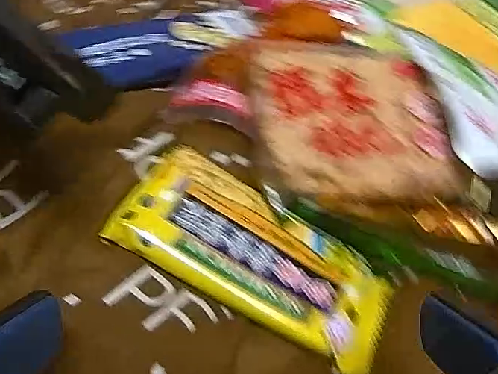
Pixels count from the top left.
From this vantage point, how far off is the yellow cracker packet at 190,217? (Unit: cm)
20.6 cm.
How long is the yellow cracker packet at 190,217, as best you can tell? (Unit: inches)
4.3 in.
